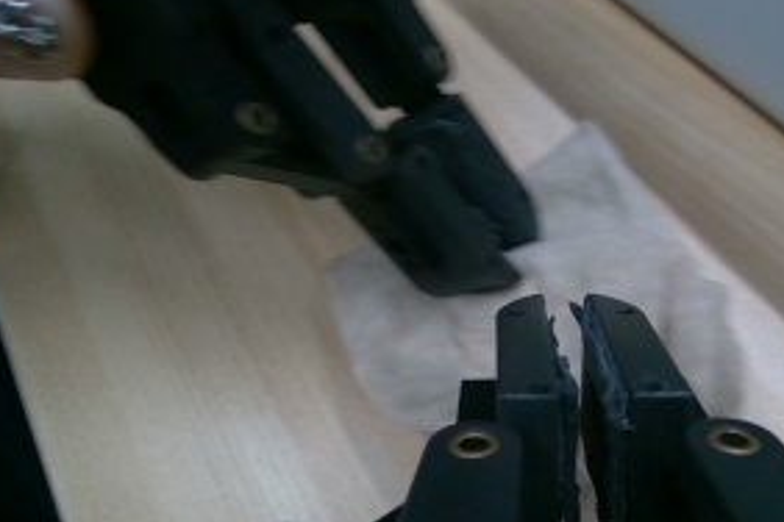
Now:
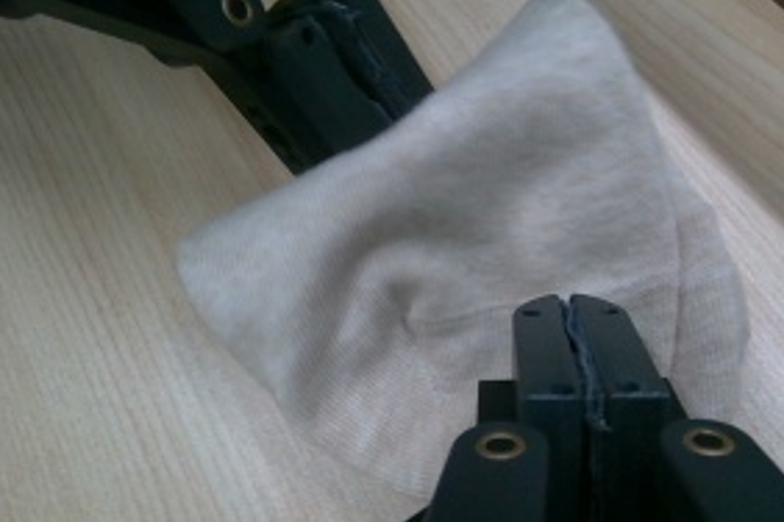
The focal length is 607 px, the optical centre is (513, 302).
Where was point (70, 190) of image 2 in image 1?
[154, 271]
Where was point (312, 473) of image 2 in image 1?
[355, 497]
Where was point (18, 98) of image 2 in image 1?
[111, 198]
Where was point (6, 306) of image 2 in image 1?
[104, 367]
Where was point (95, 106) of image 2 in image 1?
[173, 202]
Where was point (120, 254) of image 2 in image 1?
[195, 321]
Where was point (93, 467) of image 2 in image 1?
[175, 497]
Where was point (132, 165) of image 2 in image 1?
[203, 249]
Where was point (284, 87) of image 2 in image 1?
moved
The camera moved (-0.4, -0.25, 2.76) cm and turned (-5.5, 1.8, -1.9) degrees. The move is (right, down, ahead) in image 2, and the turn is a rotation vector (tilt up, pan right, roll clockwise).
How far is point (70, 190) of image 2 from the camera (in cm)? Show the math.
In image 1: (154, 271)
Lens distortion: small
Without the rotation = (154, 271) rotated by (5.5, -1.8, 1.9) degrees = (126, 198)
Disparity in x = 126 - 70 = 56 px
Pixels from centre = 126 - 513 = -387 px
Depth = (focal length × move right - pixels from centre × move ahead) / disparity = (607 × (-0.4) - (-387) × 2.76) / 56 = (-242.8 - (-1068.12)) / 56 = 825.32 / 56 = 14.7 cm
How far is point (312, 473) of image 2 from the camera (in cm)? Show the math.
In image 1: (355, 497)
Lens distortion: small
Without the rotation = (355, 497) rotated by (5.5, -1.8, 1.9) degrees = (333, 430)
Disparity in y = 430 - 473 = -43 px
Pixels from centre = 430 - 302 = 128 px
Depth = (focal length × move down - pixels from centre × move ahead) / disparity = (607 × (-0.25) - 128 × 2.76) / (-43) = (-151.75 - 353.28) / (-43) = -505.03 / (-43) = 11.7 cm
